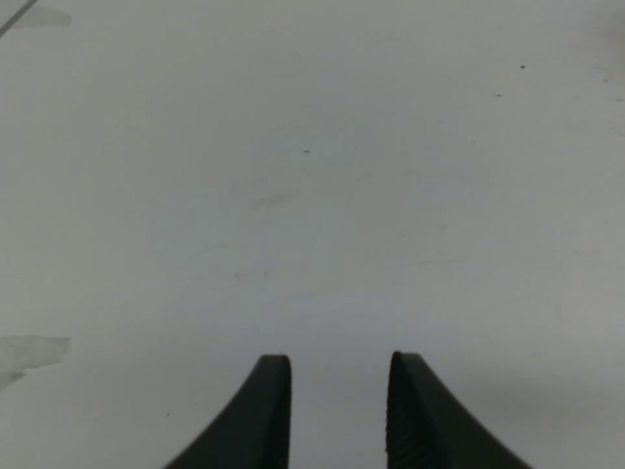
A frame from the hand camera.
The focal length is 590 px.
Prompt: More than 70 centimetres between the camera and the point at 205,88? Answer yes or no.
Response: no

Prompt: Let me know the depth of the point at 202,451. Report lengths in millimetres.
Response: roughly 80 millimetres

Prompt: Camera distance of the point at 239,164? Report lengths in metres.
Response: roughly 0.364 metres

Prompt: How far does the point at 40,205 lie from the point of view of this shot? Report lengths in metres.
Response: roughly 0.342 metres

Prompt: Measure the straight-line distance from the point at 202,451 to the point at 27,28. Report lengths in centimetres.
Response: roughly 53.7 centimetres

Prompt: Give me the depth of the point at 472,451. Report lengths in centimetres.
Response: roughly 8.0 centimetres

